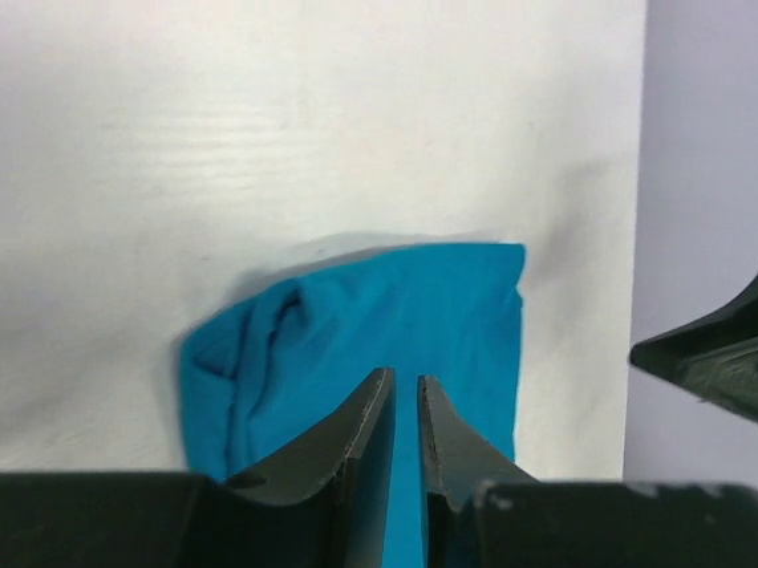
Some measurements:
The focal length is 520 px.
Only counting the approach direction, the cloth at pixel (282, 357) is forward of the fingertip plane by 0.028 m.
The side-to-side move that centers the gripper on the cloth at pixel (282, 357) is 0.046 m to the left.
